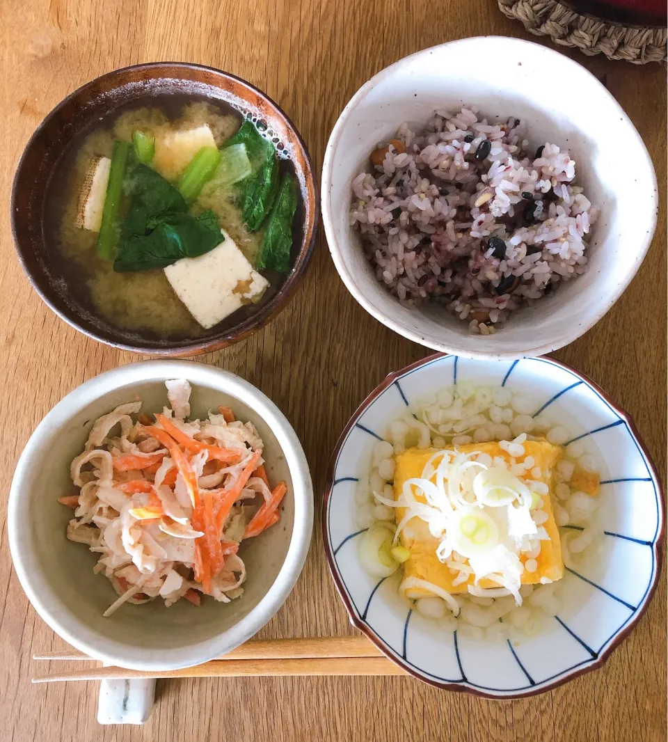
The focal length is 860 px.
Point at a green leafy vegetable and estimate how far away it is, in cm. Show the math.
Pixel: (113, 201)
Opposite edges: (104, 259), (122, 142)
Size in pixels = √((122 - 104)² + (259 - 142)²) = 118 px
Real size ≈ 4.8 cm
Distance = focal length × real size / size in pixels = 860 × 4.8 / 118 = 35.0 cm
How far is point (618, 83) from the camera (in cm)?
36.5
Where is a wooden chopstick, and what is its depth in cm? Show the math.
Pixel: (249, 668)
Opposite edges: (33, 681), (397, 665)
Size in pixels = √((397 - 33)² + (681 - 665)²) = 364 px
Real size ≈ 14.5 cm
Distance = focal length × real size / size in pixels = 860 × 14.5 / 364 = 34.3 cm
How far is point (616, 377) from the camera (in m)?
0.36
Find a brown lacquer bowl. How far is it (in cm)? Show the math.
Pixel: (87, 118)
Opposite edges: (11, 214), (314, 176)
Size in pixels = √((314 - 11)² + (214 - 176)²) = 305 px
Real size ≈ 12.0 cm
Distance = focal length × real size / size in pixels = 860 × 12.0 / 305 = 33.8 cm
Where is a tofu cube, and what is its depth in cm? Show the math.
Pixel: (216, 282)
Opposite edges: (172, 288), (264, 277)
Size in pixels = √((264 - 172)² + (288 - 277)²) = 93 px
Real size ≈ 3.7 cm
Distance = focal length × real size / size in pixels = 860 × 3.7 / 93 = 34.2 cm
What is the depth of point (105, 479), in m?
0.33
